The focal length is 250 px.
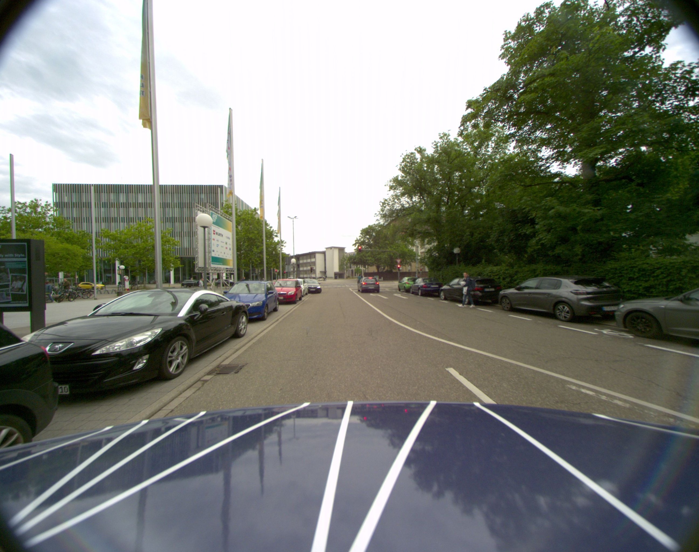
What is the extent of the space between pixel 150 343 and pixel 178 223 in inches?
3197

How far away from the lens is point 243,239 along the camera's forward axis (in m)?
30.7

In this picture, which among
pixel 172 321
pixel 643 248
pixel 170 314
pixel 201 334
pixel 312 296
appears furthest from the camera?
pixel 312 296

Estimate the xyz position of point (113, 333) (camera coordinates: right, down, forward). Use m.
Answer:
(-3.49, 0.80, 3.61)

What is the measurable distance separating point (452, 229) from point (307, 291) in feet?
51.2

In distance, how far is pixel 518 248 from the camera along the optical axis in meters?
15.5

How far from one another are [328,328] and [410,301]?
8470 mm

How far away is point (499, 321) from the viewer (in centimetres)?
843

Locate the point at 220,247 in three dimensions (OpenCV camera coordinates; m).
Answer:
(-7.56, -1.79, 14.26)

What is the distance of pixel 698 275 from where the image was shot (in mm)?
6856

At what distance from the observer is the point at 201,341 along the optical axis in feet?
14.9

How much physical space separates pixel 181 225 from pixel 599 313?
276 feet

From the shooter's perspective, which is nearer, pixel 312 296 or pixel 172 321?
pixel 172 321

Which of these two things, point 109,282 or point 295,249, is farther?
point 109,282

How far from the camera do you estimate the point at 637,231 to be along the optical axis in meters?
9.96

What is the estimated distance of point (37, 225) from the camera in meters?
31.5

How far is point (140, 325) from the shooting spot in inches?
150

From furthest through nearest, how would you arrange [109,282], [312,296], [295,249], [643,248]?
[109,282] > [295,249] > [312,296] > [643,248]

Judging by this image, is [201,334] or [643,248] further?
[643,248]

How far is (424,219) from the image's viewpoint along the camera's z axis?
2133 cm

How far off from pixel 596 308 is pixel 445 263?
1685cm

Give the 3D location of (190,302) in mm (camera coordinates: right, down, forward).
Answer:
(-3069, 456, 4691)

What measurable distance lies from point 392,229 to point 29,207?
48384 millimetres
